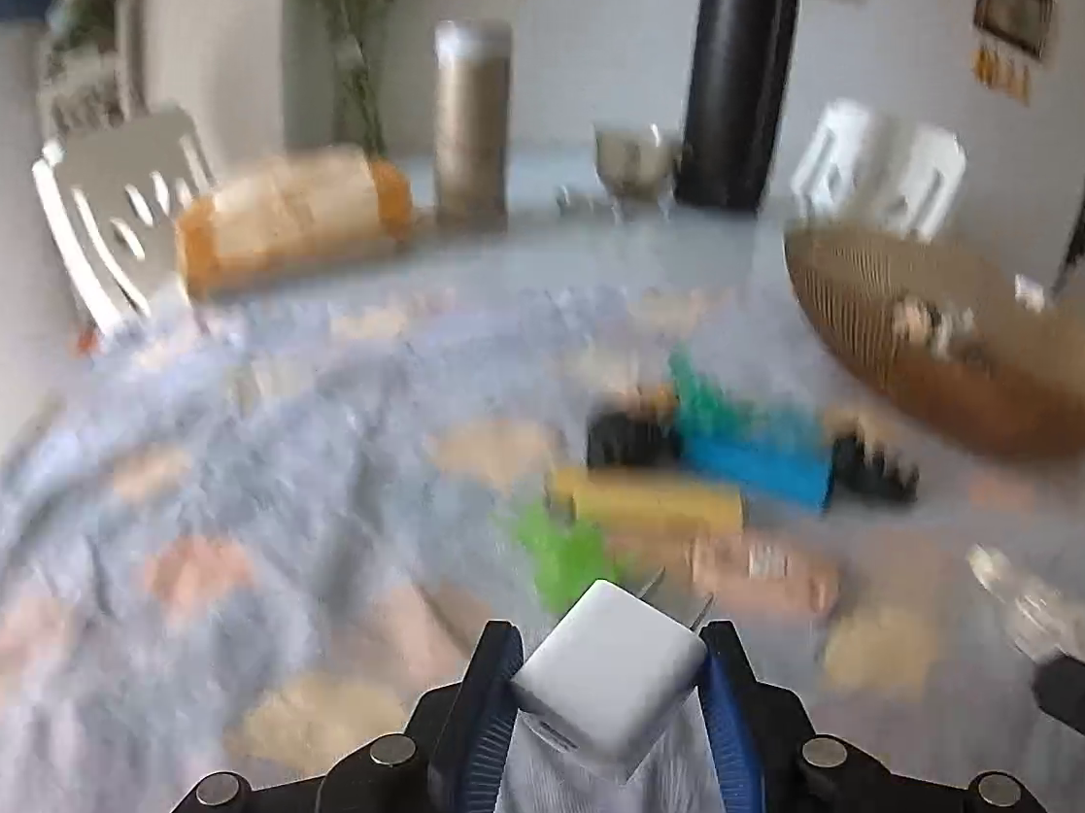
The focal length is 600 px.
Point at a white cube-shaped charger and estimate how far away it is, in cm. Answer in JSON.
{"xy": [613, 670], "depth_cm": 9.9}
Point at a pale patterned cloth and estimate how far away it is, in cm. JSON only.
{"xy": [252, 539], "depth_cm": 20.6}
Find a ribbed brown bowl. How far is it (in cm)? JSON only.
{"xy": [1067, 408], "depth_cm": 21.2}
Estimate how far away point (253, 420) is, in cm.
26.3
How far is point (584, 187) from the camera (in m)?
0.672
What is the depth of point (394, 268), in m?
0.426
